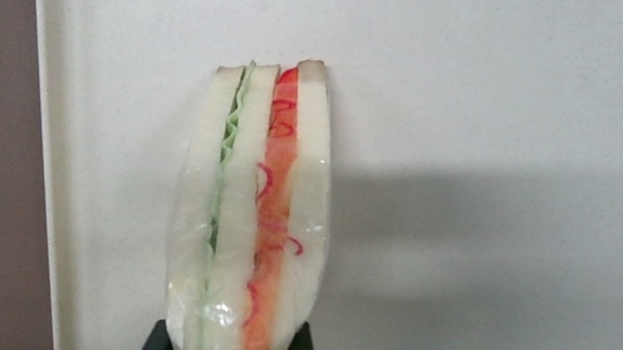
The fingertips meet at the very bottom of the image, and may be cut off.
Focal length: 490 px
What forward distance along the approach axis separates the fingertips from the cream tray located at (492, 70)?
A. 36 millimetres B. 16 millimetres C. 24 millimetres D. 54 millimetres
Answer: D
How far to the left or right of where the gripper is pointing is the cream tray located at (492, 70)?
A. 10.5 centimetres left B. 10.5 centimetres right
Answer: B
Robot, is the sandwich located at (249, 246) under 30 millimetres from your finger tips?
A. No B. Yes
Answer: A
